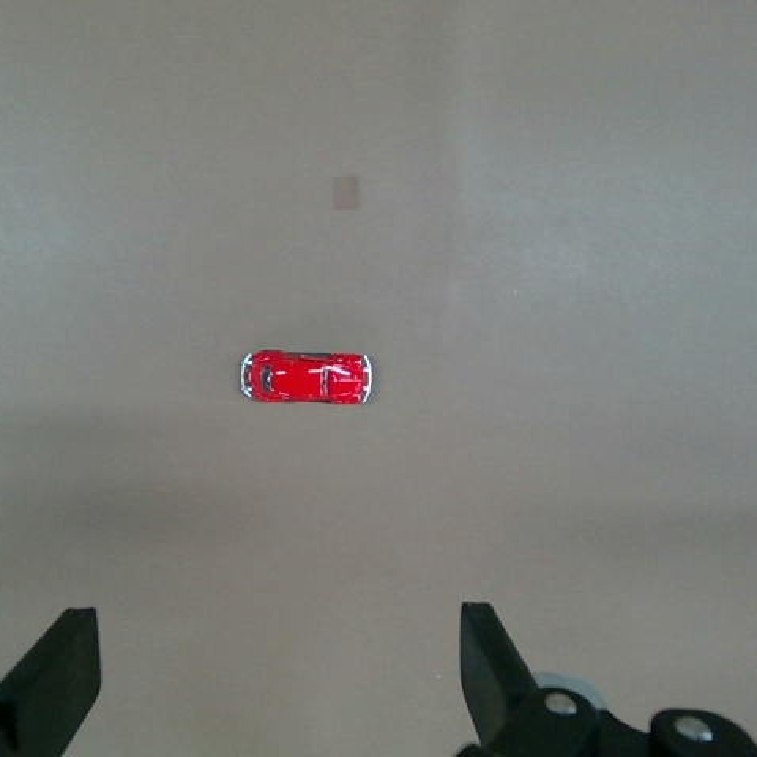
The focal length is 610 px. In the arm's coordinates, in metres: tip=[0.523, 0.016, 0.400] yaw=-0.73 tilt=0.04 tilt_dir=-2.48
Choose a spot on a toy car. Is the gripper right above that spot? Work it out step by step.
Toy car: at (273, 374)
Going straight down, the gripper lands at: (313, 401)
Error right in the picture ≈ -0.034 m
Error up in the picture ≈ 0.026 m
Picture right, in the arm's axes = (cos(yaw), sin(yaw)) = (cos(-0.73), sin(-0.73)) = (0.745, -0.667)
Picture up, in the arm's axes = (-sin(yaw), cos(yaw)) = (0.667, 0.745)
Move = error right * picture right + error up * picture up = -0.034 * (0.745, -0.667) + 0.026 * (0.667, 0.745) = (-0.008, 0.042) m
Goal = tip + move = (0.523, 0.016) + (-0.008, 0.042) = (0.515, 0.058) m
Length of the move = sqrt((-0.008)^2 + 0.042^2) = 0.043 m
Lined up (within 0.02 m)? 0.043 >= 0.02, so no
